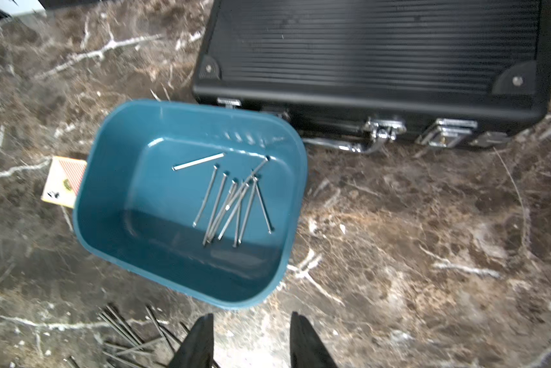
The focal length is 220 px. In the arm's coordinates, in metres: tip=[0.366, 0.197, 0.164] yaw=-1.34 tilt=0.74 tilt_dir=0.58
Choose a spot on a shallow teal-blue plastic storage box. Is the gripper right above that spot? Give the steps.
Shallow teal-blue plastic storage box: at (102, 215)
Spot straight below the gripper: (291, 281)
Error right in the image: about -0.221 m
Error up in the image: about 0.068 m
Image right, in the arm's axes = (cos(yaw), sin(yaw)) = (cos(-1.34), sin(-1.34)) = (0.229, -0.973)
Image up, in the arm's axes = (-sin(yaw), cos(yaw)) = (0.973, 0.229)
Move = error right * image right + error up * image up = -0.221 * (0.229, -0.973) + 0.068 * (0.973, 0.229) = (0.016, 0.231) m
Goal = tip + move = (0.366, 0.197) + (0.016, 0.231) = (0.382, 0.428) m
Distance to move = sqrt(0.016^2 + 0.231^2) = 0.232 m
Lined up (within 0.02 m)? 0.232 >= 0.02, so no
